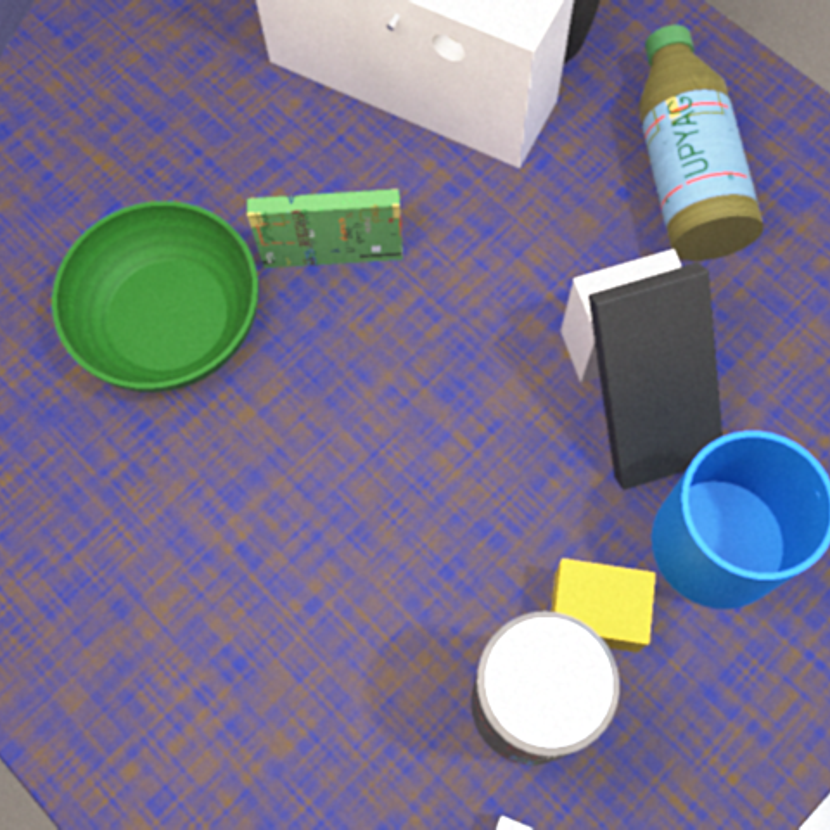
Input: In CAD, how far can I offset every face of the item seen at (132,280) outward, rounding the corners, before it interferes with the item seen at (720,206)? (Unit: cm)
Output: About 26 cm
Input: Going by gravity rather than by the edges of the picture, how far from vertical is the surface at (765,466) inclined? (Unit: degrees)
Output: About 0 deg
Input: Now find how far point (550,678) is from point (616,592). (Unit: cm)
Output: About 11 cm
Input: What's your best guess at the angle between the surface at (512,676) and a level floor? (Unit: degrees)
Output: About 0 deg
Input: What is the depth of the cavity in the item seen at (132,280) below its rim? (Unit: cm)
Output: About 3 cm
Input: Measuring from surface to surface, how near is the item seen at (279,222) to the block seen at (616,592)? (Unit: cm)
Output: About 22 cm
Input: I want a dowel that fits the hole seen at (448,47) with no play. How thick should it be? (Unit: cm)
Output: About 2 cm
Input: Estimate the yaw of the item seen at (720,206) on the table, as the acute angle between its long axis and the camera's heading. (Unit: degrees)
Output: About 4 deg
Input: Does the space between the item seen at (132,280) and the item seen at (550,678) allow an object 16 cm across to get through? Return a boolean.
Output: True
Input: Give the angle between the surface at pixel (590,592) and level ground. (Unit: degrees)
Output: About 0 deg
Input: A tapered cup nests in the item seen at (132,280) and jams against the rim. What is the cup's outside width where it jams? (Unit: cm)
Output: About 12 cm
